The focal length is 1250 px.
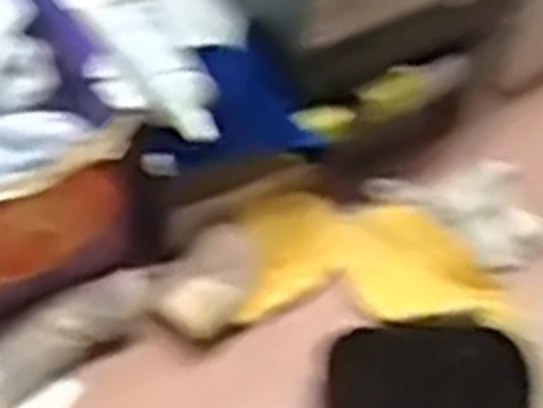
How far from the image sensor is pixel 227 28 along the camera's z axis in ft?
2.710

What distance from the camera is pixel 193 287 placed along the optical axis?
770mm

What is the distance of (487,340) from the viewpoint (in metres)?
0.759

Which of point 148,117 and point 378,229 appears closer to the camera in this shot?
point 148,117

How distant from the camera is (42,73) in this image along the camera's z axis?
77.1cm

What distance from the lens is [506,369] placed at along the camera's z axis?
75.5cm

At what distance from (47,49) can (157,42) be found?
0.070 metres

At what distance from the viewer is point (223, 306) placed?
0.778 metres

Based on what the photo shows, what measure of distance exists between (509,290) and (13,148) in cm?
32.3

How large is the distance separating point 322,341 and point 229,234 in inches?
3.39

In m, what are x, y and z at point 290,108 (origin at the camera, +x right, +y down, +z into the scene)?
(0.011, -0.059, 0.772)

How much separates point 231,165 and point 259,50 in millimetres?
73

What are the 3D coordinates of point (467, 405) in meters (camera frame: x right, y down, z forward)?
(0.112, 0.116, 0.750)

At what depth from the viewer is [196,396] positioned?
766 mm

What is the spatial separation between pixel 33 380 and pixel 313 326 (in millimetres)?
176

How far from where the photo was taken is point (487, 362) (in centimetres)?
75.2

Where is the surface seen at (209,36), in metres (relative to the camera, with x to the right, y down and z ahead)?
(-0.042, -0.113, 0.840)

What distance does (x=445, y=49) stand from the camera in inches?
32.42

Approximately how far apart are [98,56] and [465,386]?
0.946ft
